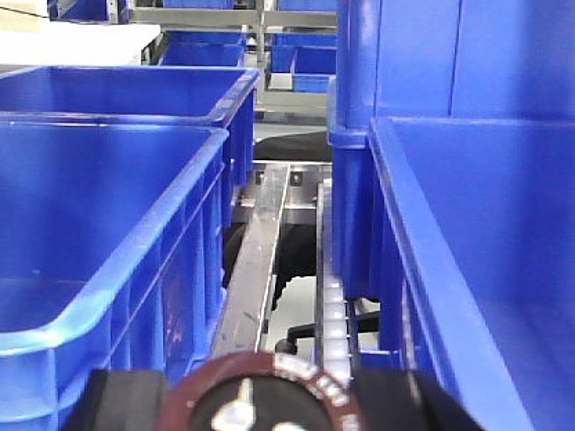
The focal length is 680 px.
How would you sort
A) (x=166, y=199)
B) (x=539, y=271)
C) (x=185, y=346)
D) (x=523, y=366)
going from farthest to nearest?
(x=539, y=271)
(x=523, y=366)
(x=185, y=346)
(x=166, y=199)

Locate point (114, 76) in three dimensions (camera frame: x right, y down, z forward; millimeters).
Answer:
(-251, -201, 988)

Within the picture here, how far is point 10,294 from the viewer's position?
2.047 ft

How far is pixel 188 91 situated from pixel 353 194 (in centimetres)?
44.7

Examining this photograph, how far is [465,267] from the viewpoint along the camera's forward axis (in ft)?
1.997

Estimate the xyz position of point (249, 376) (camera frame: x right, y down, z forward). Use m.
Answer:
(-0.005, 0.023, 0.096)

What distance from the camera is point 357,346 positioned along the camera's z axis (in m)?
0.575

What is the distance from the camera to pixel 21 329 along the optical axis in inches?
22.51

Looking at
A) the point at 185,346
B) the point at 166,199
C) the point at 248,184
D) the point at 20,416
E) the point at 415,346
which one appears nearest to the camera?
the point at 20,416

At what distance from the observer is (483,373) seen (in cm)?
21.9

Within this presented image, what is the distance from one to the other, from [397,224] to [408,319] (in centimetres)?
5.1

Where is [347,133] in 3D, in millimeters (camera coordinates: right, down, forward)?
(52, -72, 606)

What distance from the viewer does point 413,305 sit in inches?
11.53

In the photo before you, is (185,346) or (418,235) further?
(185,346)

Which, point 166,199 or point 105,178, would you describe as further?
point 105,178

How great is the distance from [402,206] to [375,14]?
0.865 feet

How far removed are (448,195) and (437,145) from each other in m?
0.044

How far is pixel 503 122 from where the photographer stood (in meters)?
0.575

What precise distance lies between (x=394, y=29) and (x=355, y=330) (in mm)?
257

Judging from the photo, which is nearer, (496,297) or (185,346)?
(185,346)

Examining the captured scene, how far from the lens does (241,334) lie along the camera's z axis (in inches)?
21.25

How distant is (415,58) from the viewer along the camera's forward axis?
0.582 meters

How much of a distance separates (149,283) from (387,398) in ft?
0.834
